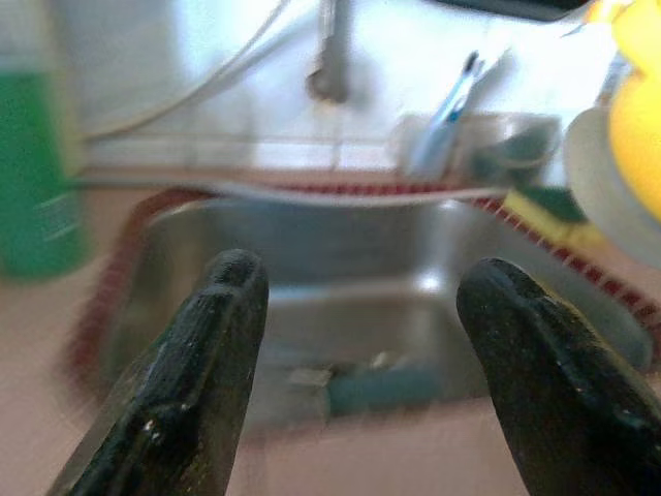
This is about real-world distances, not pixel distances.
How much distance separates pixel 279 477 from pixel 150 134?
434 mm

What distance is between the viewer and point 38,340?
0.233 metres

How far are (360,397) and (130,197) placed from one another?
0.297 meters

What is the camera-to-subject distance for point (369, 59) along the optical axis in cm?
51.4

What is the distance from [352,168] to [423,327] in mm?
230

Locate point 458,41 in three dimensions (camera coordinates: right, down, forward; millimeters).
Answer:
(159, -261, 532)

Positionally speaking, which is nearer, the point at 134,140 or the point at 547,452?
the point at 547,452

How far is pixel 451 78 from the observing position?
21.74 inches

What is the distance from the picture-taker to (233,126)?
51.2 cm

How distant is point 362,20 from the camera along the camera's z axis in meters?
0.491

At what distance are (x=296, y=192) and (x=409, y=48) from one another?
9.16 inches

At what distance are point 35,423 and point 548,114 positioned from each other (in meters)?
0.603

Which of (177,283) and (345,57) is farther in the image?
(345,57)

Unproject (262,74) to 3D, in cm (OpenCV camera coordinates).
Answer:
(-8.3, -20.2, 49.1)

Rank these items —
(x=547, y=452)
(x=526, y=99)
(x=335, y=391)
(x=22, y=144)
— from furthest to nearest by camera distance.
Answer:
(x=526, y=99) > (x=335, y=391) > (x=22, y=144) > (x=547, y=452)

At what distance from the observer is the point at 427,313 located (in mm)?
541

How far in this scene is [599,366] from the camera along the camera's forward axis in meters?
0.062

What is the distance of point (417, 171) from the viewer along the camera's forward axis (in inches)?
21.26

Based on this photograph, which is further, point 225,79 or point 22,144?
point 225,79

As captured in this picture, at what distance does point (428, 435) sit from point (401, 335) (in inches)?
12.20

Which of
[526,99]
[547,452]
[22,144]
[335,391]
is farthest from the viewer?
[526,99]

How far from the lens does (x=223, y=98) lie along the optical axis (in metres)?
0.493

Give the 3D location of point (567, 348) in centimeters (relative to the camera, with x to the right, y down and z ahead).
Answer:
(3.7, 1.6, 6.6)
